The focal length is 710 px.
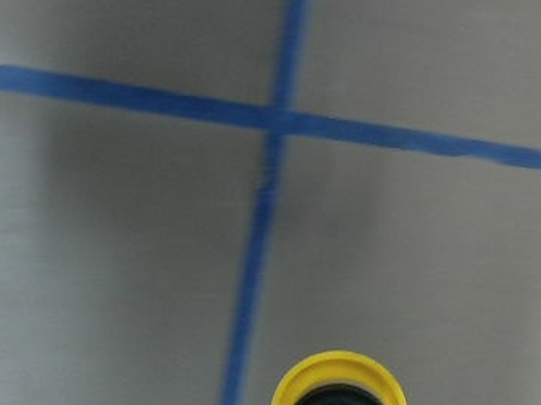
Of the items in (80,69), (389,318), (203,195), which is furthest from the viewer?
(389,318)

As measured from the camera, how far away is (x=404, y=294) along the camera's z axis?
0.346 metres

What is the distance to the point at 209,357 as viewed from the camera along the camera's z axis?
0.320 meters

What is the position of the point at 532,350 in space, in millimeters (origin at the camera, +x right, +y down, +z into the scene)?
(141, 80, 374)

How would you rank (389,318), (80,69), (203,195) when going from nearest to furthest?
(80,69) → (203,195) → (389,318)

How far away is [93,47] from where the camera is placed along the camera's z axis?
0.286m

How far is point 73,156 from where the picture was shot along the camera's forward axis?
29.0cm

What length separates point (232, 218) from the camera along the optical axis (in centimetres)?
31.4

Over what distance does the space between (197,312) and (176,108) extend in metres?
0.091

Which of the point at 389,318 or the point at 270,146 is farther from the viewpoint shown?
the point at 389,318

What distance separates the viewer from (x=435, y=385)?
0.359m

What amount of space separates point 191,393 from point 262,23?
0.168m

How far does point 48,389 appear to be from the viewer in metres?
0.300

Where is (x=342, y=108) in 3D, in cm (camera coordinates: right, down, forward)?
(3.2, -4.2, 32.1)

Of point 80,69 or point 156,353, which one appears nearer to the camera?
point 80,69

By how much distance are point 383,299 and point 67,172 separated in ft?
0.520

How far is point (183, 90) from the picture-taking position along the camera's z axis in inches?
11.78

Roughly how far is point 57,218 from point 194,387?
9.8cm

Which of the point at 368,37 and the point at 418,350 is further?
the point at 418,350

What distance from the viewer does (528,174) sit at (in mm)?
356

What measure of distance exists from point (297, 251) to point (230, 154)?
0.055 metres

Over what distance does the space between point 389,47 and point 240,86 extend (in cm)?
7.2

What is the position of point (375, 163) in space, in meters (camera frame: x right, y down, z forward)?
(0.049, -0.018, 0.330)
